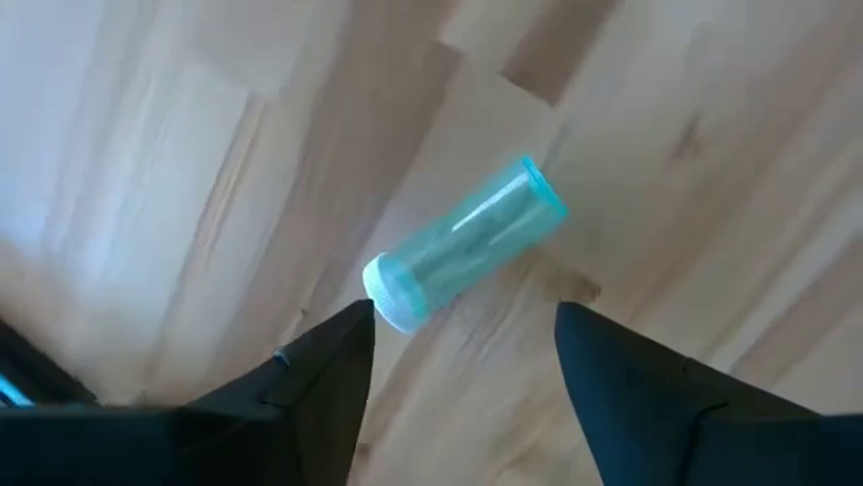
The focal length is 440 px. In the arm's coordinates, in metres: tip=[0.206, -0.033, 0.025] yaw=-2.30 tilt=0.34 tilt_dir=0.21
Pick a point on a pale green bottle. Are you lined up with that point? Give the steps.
Pale green bottle: at (464, 243)
Where the gripper would land: (496, 288)
Offset right in the picture ≈ -0.008 m
Offset up in the picture ≈ 0.017 m
Picture right, in the arm's axes = (cos(yaw), sin(yaw)) = (cos(-2.30), sin(-2.30)) = (-0.666, -0.746)
Picture up, in the arm's axes = (-sin(yaw), cos(yaw)) = (0.746, -0.666)
Move = offset right · picture right + offset up · picture up = -0.008 · (-0.666, -0.746) + 0.017 · (0.746, -0.666) = (0.018, -0.005) m
Target = tip + move = (0.206, -0.033) + (0.018, -0.005) = (0.224, -0.038) m
Length of the move = √(0.018² + (-0.005)²) = 0.019 m
Lined up (within 0.02 m)? 0.019 < 0.02, so yes
